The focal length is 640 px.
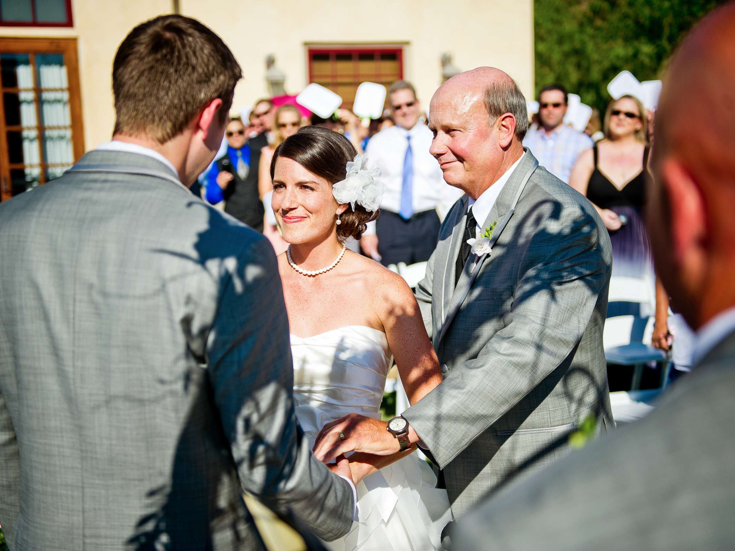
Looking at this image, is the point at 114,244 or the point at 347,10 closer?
the point at 114,244

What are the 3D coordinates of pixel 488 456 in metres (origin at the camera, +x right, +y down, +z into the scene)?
(0.51, 0.77, 2.73)

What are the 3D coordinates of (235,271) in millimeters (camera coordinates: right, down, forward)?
(-309, -10, 1498)

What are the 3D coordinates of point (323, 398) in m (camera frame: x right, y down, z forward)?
(-0.21, 0.58, 3.00)

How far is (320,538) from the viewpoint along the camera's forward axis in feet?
6.45

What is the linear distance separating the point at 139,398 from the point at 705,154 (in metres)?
1.29

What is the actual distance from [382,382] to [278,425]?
62.3 inches

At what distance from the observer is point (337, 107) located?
8800 mm

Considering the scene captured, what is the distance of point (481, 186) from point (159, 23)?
5.87ft

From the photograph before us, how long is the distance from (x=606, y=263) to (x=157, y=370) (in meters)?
1.87

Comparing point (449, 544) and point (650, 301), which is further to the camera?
point (650, 301)

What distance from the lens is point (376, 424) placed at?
7.96 ft

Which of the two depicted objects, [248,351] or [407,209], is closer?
[248,351]

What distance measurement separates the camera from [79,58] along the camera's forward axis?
11393mm

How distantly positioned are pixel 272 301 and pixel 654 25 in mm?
29161

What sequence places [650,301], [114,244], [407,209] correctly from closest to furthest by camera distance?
[114,244]
[650,301]
[407,209]

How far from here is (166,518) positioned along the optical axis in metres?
1.60

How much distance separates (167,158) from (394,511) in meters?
1.91

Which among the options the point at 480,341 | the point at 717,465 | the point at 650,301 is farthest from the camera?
the point at 650,301

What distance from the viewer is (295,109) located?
23.8 ft

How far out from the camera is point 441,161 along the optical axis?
10.1ft

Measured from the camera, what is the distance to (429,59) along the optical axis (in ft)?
40.7

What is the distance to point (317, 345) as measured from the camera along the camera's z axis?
3.03 metres
